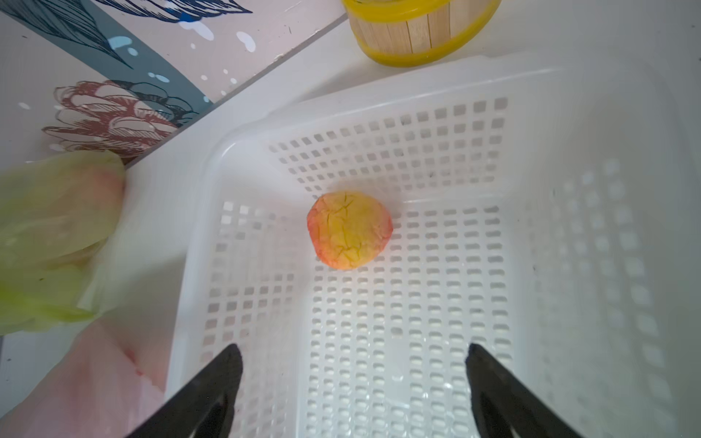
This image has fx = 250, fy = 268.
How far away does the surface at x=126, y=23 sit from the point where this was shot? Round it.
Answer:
Somewhere near 31cm.
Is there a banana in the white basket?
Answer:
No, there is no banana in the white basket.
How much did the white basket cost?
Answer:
I can't tell the basket's price from the photo.
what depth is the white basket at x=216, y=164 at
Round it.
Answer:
Estimated at 19cm.
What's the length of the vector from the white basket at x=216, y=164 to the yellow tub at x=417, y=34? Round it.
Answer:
Best guess: 20cm.
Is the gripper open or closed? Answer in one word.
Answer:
Open
